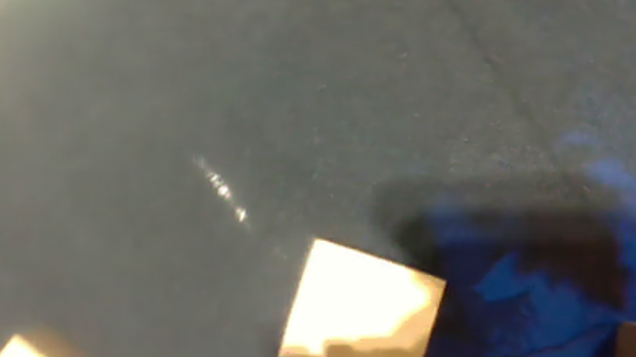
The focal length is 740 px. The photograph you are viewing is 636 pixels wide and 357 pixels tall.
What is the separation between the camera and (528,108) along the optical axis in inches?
12.70

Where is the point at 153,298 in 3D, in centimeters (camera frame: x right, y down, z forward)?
(-7.1, 5.2, 31.6)

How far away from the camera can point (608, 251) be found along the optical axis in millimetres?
319

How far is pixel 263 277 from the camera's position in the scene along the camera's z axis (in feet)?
1.04

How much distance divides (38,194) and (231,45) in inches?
4.19

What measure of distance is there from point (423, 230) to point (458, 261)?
20 mm

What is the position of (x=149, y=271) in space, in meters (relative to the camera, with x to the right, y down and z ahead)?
(-0.073, 0.040, 0.317)

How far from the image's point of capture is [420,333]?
268 mm

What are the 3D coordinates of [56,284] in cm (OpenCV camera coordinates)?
(-11.3, 4.6, 31.6)

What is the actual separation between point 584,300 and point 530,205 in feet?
0.15

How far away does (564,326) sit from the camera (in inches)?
12.48

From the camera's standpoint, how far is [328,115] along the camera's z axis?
321mm

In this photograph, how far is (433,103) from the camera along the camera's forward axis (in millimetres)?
322

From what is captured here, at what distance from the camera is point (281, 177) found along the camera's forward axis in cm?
32.0

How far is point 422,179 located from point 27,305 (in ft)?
0.59

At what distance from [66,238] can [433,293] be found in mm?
159

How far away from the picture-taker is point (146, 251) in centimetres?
31.7

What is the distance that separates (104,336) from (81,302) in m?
0.02
